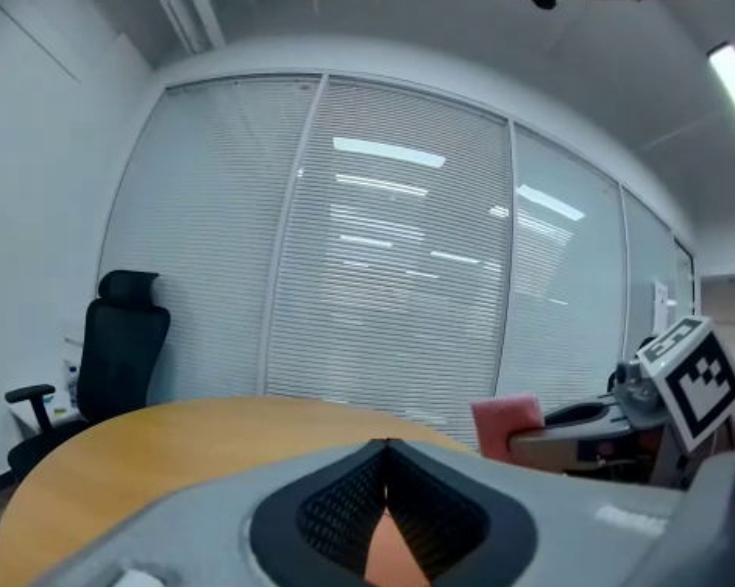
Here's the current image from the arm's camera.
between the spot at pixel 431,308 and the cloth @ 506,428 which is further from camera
The spot at pixel 431,308.

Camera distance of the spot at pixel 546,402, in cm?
103.7 centimeters.

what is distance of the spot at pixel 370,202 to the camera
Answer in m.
1.092 meters.

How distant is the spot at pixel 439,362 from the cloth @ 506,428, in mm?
915 millimeters.

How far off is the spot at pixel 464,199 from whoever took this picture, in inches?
44.4 inches.

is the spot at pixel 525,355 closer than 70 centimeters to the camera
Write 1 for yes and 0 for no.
0

